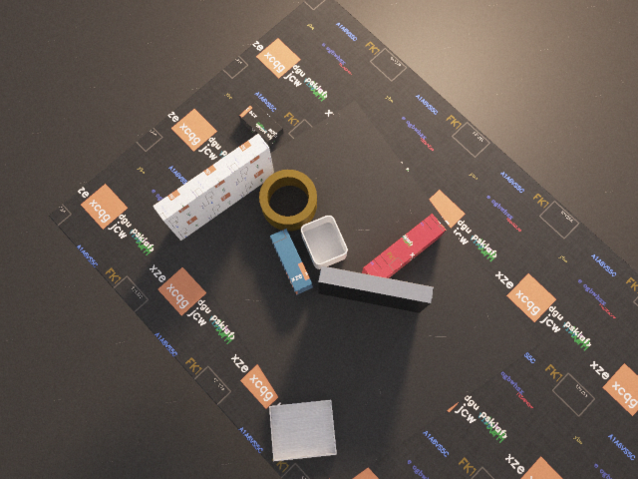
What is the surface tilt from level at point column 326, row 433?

About 0 degrees.

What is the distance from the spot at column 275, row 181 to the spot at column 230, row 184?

About 9.2 centimeters.

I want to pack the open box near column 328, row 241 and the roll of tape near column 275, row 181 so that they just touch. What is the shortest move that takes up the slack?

About 0.7 centimeters.

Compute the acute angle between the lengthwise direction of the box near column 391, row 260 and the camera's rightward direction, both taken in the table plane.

About 38 degrees.

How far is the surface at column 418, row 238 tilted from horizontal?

About 0 degrees.

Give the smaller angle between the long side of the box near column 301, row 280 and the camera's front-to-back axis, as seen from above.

About 25 degrees.

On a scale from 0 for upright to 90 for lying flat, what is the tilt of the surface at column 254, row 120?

About 89 degrees.

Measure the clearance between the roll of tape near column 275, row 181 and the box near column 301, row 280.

About 0.6 centimeters.

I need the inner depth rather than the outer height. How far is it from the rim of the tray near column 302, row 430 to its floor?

About 1.3 centimeters.

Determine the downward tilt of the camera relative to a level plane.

About 76 degrees.

